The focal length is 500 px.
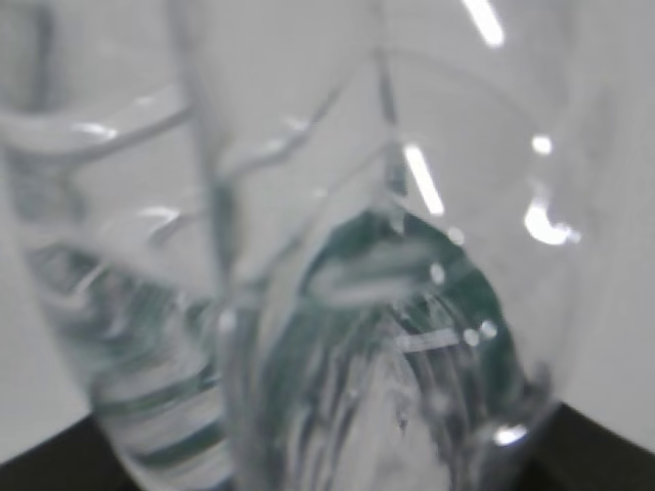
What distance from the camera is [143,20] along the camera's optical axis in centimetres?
29.1

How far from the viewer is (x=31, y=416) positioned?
24.9 centimetres

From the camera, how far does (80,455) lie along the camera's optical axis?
0.220ft

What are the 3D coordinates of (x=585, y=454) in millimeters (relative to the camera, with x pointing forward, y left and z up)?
(65, -33, -29)

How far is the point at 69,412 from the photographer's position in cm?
27.3

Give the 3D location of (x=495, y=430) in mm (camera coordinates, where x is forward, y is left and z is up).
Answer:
(76, -25, -31)

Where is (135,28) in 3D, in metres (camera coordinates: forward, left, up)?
(0.289, 0.111, 0.114)

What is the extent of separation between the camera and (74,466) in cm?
6.4

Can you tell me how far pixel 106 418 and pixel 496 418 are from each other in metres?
0.060

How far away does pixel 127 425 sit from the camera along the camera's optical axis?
0.248ft

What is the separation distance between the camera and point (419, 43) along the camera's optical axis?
12.44 inches

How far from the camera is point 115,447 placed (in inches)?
2.71

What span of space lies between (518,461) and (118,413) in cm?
6.0

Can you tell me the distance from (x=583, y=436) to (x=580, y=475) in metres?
0.012

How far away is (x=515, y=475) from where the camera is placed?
67 mm
